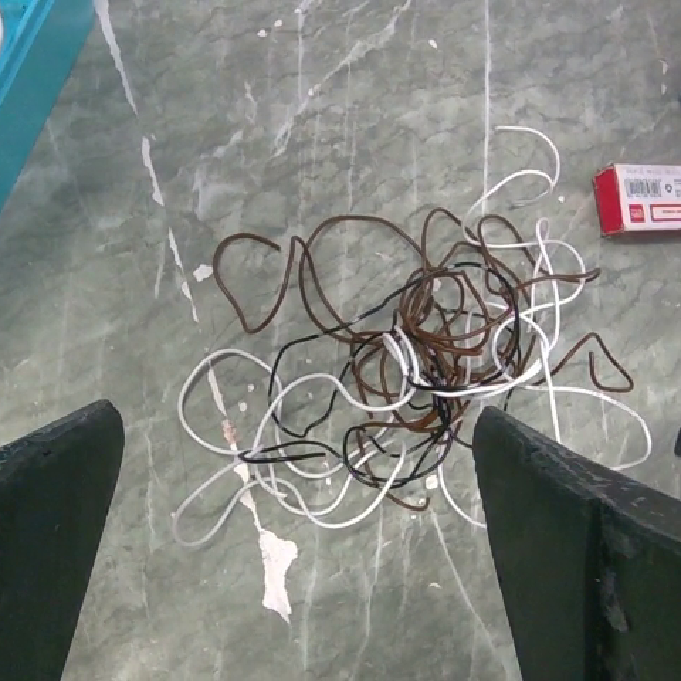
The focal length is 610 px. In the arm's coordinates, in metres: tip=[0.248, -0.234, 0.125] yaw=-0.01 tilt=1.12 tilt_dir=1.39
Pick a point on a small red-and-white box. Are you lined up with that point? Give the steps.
Small red-and-white box: at (653, 196)
Where the gripper would land if lowered straight down: (211, 436)
Error right in the image ≈ 0.233 m
Error up in the image ≈ 0.136 m
Image right, in the arm's axes = (cos(yaw), sin(yaw)) = (cos(-0.01), sin(-0.01)) = (1.000, -0.010)
Image up, in the arm's axes = (-sin(yaw), cos(yaw)) = (0.010, 1.000)
Move = error right × image right + error up × image up = 0.233 × (1.000, -0.010) + 0.136 × (0.010, 1.000) = (0.234, 0.134) m
New position = tip + move = (0.248, -0.234) + (0.234, 0.134) = (0.482, -0.100) m
Length of the move = √(0.234² + 0.134²) = 0.270 m
Lined up (within 0.02 m)? 0.270 ≥ 0.02, so no
